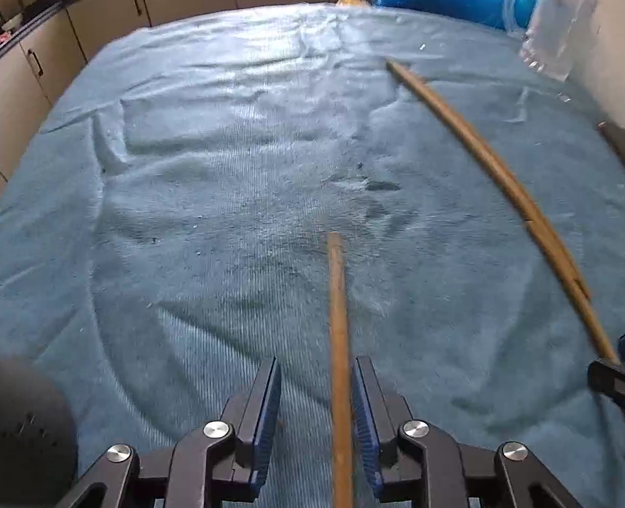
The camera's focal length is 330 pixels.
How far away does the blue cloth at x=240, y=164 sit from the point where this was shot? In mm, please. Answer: 194
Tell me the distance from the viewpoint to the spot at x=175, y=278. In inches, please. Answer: 6.0
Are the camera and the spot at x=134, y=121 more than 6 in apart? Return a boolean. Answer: True
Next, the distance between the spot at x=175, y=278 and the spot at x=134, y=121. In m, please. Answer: 0.161
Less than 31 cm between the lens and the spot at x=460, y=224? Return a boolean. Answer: True
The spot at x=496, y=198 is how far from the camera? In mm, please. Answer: 186
